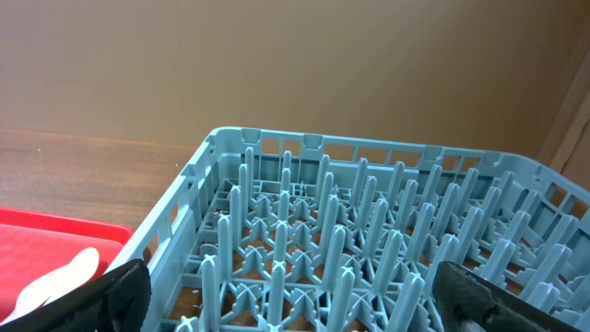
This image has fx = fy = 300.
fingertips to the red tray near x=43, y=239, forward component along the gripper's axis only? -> 20.2 centimetres
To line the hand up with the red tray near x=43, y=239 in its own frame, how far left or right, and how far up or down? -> 28.9 centimetres to the left; 14.9 centimetres down
